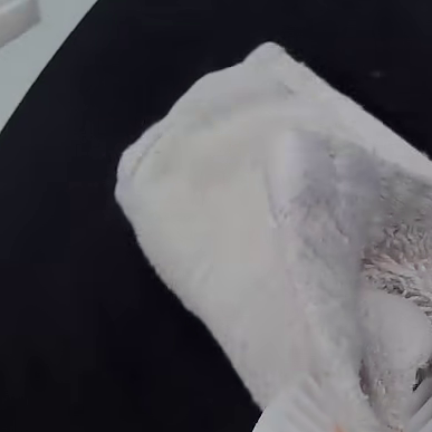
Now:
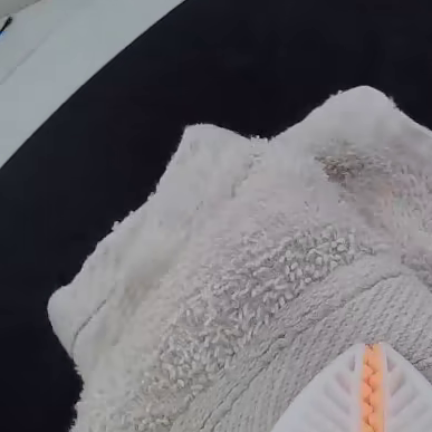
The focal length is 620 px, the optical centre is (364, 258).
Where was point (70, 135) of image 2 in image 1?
[43, 112]
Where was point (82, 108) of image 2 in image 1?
[47, 90]
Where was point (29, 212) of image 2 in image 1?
[22, 179]
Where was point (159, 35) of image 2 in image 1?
[97, 18]
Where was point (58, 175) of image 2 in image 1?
[40, 145]
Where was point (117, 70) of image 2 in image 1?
[70, 54]
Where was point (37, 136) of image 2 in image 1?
[15, 120]
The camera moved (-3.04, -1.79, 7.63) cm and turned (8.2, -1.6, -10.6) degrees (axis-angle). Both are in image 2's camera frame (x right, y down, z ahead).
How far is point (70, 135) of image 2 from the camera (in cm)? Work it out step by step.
In image 1: (43, 112)
Lens distortion: too large to triangulate
Estimated depth ≈ 29.0 cm
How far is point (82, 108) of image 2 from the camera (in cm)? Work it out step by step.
In image 1: (47, 90)
Lens distortion: too large to triangulate
Estimated depth ≈ 30.0 cm
